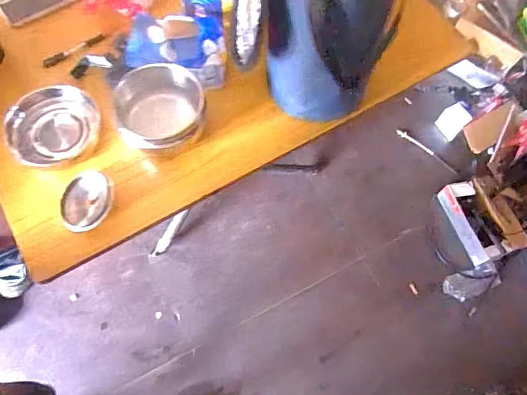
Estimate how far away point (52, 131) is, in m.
0.688
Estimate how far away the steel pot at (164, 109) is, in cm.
69.3
